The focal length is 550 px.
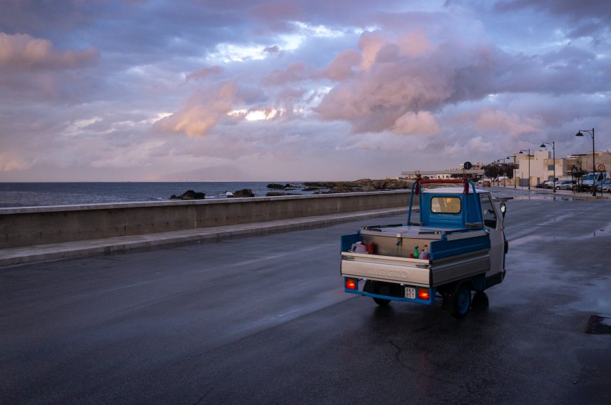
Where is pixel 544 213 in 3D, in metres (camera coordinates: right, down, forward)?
(13.75, 0.64, 31.73)

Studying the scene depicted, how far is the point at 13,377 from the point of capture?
19.1 feet

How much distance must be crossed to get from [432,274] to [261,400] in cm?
319

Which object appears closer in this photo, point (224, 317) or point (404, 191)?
point (224, 317)

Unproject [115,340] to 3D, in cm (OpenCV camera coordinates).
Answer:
(-245, 178, 716)

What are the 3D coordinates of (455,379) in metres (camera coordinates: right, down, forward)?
(1.55, 1.84, 5.73)

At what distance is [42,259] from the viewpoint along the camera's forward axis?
46.1ft

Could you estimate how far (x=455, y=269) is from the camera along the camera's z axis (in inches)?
312

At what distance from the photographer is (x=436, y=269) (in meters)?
7.51

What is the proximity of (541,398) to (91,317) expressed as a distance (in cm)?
627

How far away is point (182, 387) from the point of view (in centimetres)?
550

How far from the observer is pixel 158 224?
19885 millimetres

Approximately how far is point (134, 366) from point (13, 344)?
6.49ft

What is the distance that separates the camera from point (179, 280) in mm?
11280

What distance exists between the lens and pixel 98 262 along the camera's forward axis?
45.8 feet

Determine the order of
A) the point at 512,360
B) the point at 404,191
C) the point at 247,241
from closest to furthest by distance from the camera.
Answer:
the point at 512,360, the point at 247,241, the point at 404,191

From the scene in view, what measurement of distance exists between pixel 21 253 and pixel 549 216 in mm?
25324

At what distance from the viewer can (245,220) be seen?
23.8m

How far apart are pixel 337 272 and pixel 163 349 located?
599cm

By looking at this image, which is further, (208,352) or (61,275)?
(61,275)

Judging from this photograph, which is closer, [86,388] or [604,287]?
[86,388]

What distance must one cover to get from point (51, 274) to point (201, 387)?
26.1ft

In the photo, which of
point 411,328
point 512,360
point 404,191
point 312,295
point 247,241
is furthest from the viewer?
point 404,191
